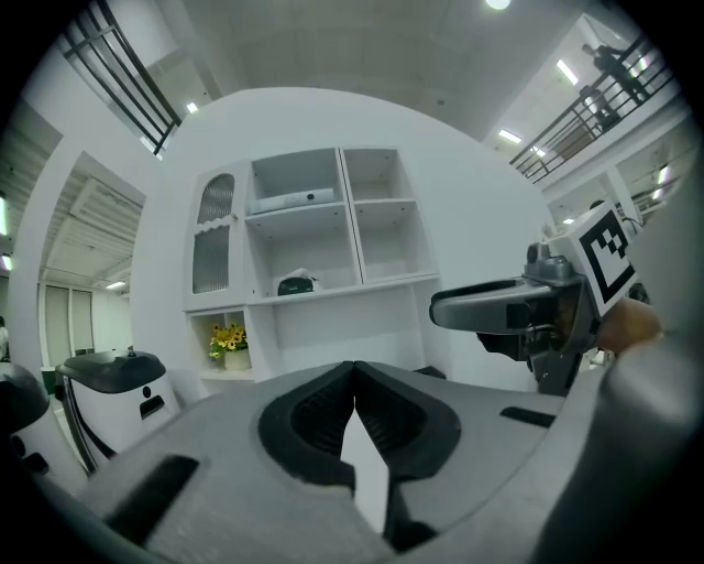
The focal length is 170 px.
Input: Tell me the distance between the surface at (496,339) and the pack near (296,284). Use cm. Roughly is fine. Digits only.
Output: 56
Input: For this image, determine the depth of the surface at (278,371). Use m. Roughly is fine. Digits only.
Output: 0.65
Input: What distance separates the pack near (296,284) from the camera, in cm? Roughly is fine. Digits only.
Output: 57
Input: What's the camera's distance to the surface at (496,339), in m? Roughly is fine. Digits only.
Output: 0.14
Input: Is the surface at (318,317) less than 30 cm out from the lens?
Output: no
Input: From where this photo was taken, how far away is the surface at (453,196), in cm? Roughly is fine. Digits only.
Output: 72
